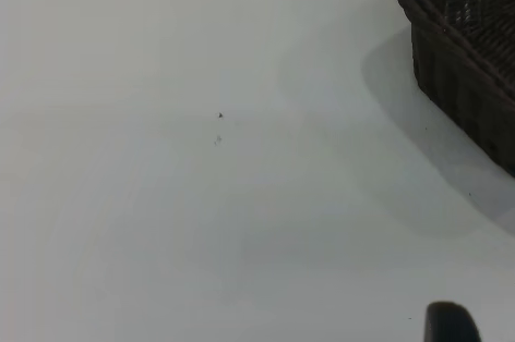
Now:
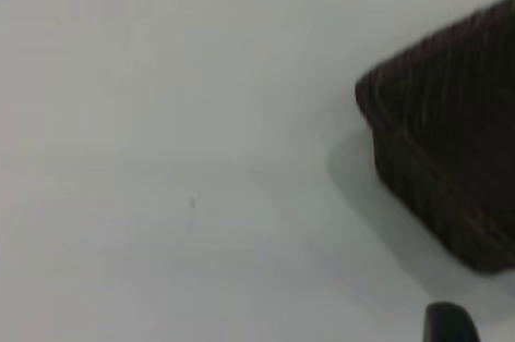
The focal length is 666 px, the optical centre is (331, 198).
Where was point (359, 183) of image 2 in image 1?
[395, 91]
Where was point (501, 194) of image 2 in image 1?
out of view
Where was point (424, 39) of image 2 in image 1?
out of view
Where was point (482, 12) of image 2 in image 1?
out of view
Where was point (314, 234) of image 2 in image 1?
[348, 145]
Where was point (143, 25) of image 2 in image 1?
out of view
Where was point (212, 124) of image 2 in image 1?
[236, 31]
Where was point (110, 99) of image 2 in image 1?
[127, 6]
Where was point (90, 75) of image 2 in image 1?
out of view
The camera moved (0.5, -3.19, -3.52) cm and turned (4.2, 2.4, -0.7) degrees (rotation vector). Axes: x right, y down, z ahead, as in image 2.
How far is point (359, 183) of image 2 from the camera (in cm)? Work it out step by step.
In image 1: (395, 91)
Lens distortion: small
With the camera's turn undone = (395, 91) rotated by (-4.2, -2.4, 0.7) degrees = (367, 141)
Parallax in y = 141 − 183 = -42 px
Pixels from centre = 141 − 198 = -57 px
Depth = (focal length × move down − pixels from centre × move ahead) ÷ parallax = (666 × (-3.19) − (-57) × (-3.52)) ÷ (-42) = (-2124.54 − 200.64) ÷ (-42) = -2325.18 ÷ (-42) = 55.4 cm
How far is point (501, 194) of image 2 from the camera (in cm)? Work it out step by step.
In image 1: out of view, so can't triangulate
Depth by eye ≈ 54.6 cm
